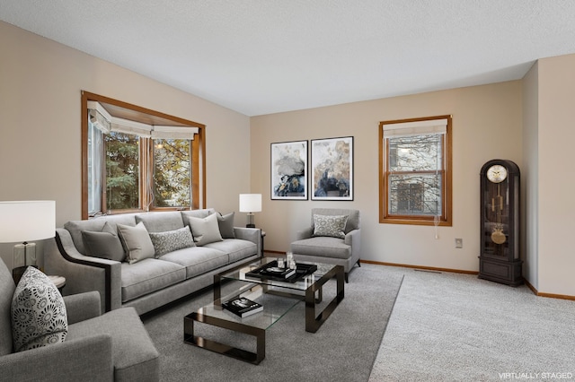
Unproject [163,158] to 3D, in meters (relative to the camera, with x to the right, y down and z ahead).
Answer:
(-1.94, -0.51, 4.73)

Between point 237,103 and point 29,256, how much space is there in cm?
363

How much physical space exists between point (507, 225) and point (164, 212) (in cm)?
451

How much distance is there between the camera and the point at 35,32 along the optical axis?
112 inches

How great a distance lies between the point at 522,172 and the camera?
13.4 ft

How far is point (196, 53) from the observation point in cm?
328

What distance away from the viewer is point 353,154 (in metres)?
5.17

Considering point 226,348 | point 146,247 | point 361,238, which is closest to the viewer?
point 226,348

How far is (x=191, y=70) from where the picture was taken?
12.3 ft

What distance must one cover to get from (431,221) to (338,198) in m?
1.52

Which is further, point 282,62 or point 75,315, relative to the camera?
point 282,62

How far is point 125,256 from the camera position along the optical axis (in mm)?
3158

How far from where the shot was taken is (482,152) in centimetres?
436

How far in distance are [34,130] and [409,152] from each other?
481 cm

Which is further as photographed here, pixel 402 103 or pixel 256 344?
pixel 402 103

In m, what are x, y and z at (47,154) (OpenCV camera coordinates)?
(-2.37, -0.36, 2.98)

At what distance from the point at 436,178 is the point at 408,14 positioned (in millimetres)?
2807

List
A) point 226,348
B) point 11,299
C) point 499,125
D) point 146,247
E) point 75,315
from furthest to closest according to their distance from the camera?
point 499,125 > point 146,247 > point 226,348 > point 75,315 > point 11,299

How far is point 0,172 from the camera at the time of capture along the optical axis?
8.70ft

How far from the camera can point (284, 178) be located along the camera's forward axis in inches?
227

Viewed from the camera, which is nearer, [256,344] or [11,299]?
[11,299]

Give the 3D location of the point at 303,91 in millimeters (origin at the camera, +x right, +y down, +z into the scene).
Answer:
(239, -1511, 4598)

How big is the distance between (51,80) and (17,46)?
35 cm
